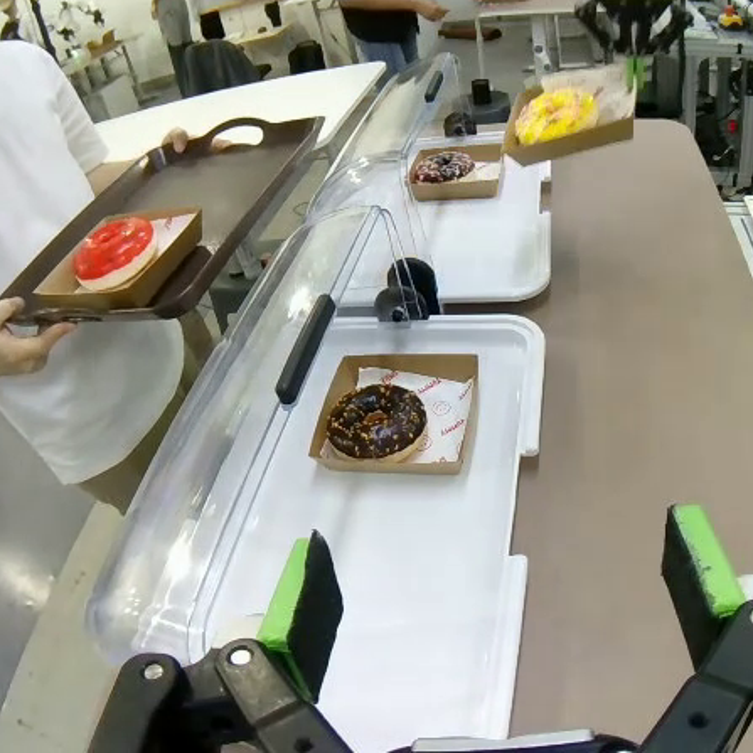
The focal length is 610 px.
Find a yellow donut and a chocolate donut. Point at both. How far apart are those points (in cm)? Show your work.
Yellow donut: pixel (555, 113), depth ≈ 58.8 cm
Chocolate donut: pixel (379, 420), depth ≈ 55.5 cm
Offset across the image ≈ 35.4 cm
Depth offset = 58.8 - 55.5 = 3.3 cm
Total distance = sqrt(offset across the image^2 + depth offset^2) = sqrt(35.4^2 + 3.3^2) = 35.6 cm
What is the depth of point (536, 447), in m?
0.510
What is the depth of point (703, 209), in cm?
78.5
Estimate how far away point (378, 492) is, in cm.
52.7
